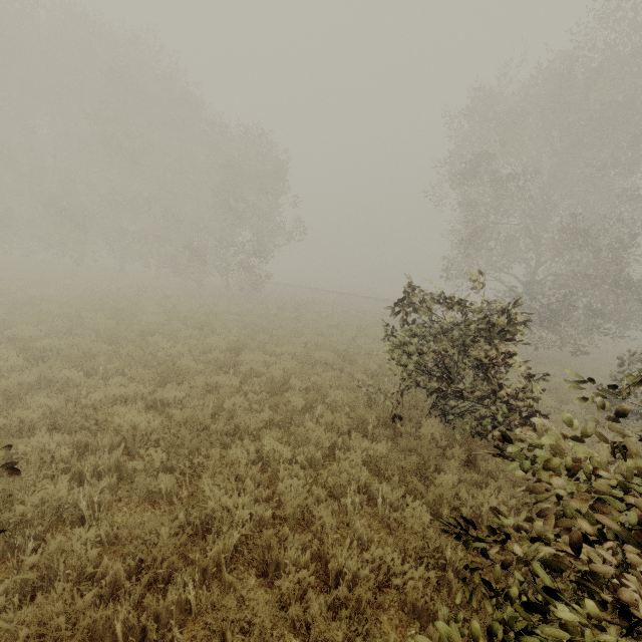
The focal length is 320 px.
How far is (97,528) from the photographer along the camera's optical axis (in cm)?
358

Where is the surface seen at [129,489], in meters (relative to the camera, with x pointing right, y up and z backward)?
(-2.51, -2.21, -4.21)

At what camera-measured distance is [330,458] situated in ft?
19.7

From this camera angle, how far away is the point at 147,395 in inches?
263

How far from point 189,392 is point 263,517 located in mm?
3816

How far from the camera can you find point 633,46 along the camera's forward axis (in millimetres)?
15297

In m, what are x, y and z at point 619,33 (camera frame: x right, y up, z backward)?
(13.19, 12.70, -14.19)

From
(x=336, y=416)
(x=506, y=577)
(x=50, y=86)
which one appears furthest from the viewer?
(x=50, y=86)

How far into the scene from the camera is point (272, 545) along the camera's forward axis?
3557 millimetres

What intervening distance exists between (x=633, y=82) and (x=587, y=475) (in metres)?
20.7

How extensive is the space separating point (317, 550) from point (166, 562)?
183cm

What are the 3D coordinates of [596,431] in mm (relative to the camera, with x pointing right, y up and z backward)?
(1865, -751, -2174)

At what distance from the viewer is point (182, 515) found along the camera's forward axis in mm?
3781

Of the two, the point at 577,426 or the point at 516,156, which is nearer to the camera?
the point at 577,426

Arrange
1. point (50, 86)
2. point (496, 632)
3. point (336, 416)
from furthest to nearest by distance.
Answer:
point (50, 86) > point (336, 416) > point (496, 632)

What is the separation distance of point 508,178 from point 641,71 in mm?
8220

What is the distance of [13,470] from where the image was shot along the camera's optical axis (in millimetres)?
3432

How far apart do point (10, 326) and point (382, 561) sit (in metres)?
11.4

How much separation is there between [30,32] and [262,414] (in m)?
27.2

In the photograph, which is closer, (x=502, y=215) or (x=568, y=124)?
(x=568, y=124)

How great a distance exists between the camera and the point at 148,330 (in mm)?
10922

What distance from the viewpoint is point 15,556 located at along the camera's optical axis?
3168mm

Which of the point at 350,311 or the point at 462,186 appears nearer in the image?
the point at 462,186
